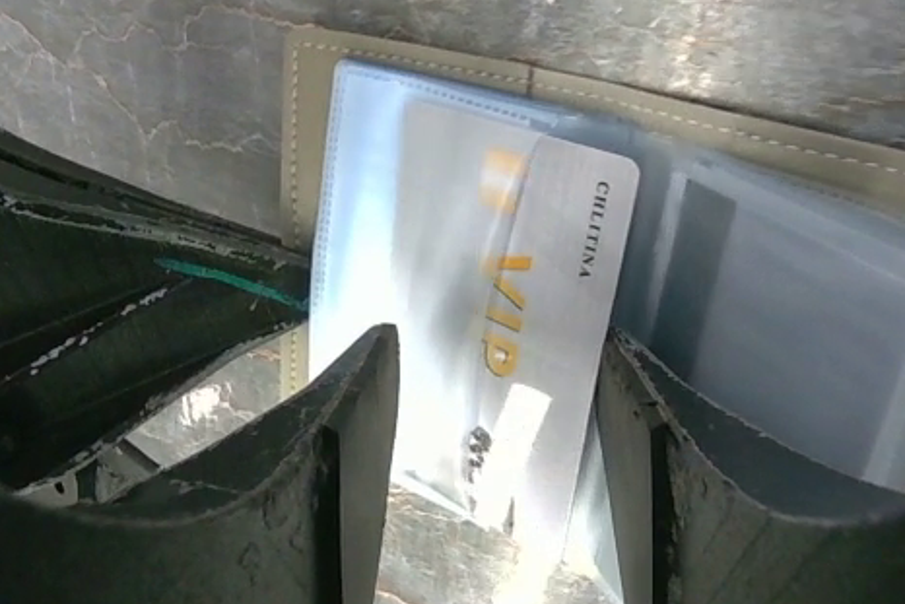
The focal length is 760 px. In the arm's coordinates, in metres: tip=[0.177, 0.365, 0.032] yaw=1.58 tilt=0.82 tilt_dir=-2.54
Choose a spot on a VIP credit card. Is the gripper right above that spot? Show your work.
VIP credit card: at (511, 228)
Going straight down, the gripper lands at: (500, 341)
Offset right in the picture ≈ 0.003 m
Offset up in the picture ≈ 0.024 m
Picture right, in the arm's axes = (cos(yaw), sin(yaw)) = (cos(1.58), sin(1.58)) = (-0.009, 1.000)
Picture up, in the arm's axes = (-sin(yaw), cos(yaw)) = (-1.000, -0.009)
Move = offset right × picture right + offset up × picture up = 0.003 × (-0.009, 1.000) + 0.024 × (-1.000, -0.009) = (-0.024, 0.003) m
Target = tip + move = (0.177, 0.365) + (-0.024, 0.003) = (0.153, 0.368) m
Distance to move = √((-0.024)² + 0.003²) = 0.024 m
Lined up (within 0.02 m)? 0.024 ≥ 0.02, so no
